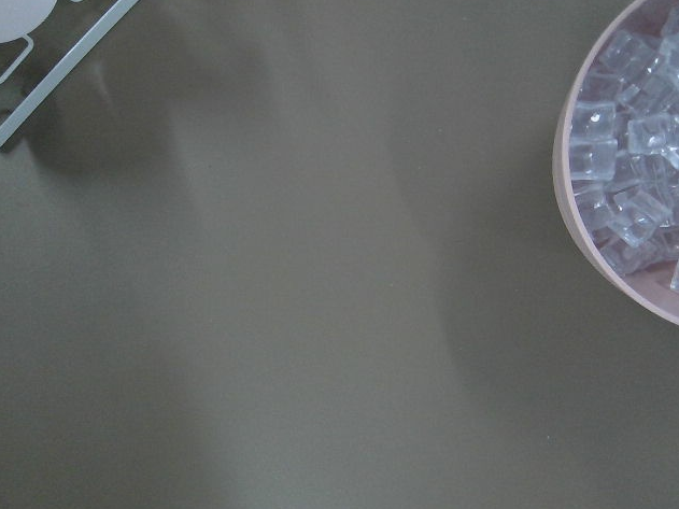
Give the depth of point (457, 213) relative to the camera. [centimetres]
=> 36.4cm
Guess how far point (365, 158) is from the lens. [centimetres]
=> 36.7cm
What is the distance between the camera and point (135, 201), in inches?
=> 15.0in
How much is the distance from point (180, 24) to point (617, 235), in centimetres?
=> 33.3cm
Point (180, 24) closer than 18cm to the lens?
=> no
